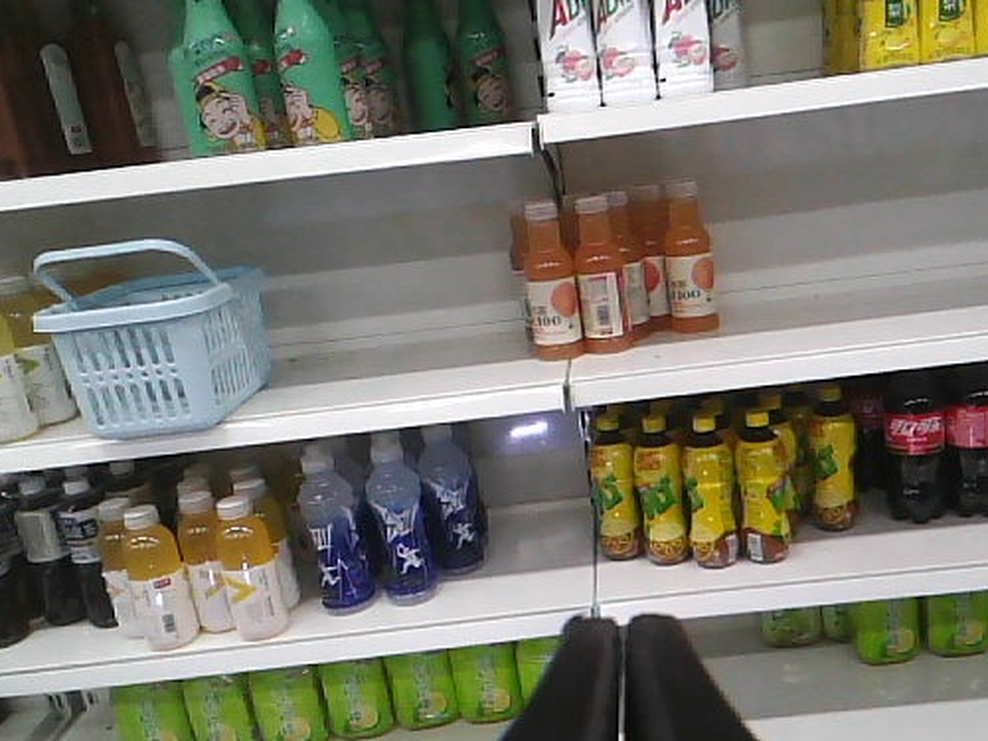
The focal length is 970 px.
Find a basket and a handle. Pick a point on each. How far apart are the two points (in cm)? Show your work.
Basket: at (164, 354), depth: about 108.9 cm
Handle: at (151, 246), depth: about 106.1 cm
Gap across the image: about 11.5 cm
Depth gap = 108.9 - 106.1 = 2.8 cm
Distance = sqrt(gap across the image^2 + depth gap^2) = sqrt(11.5^2 + 2.8^2) = 11.8 cm
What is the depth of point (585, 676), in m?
0.099
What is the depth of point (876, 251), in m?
1.434
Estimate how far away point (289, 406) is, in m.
1.195
